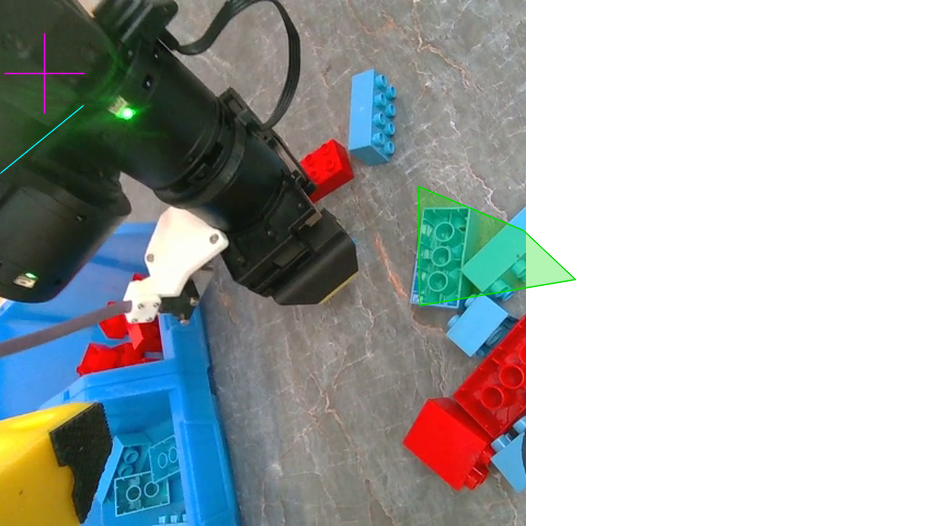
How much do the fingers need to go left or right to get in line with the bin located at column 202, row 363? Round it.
10 cm to the left, more or less.

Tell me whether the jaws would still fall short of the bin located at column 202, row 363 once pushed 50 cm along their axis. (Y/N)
N

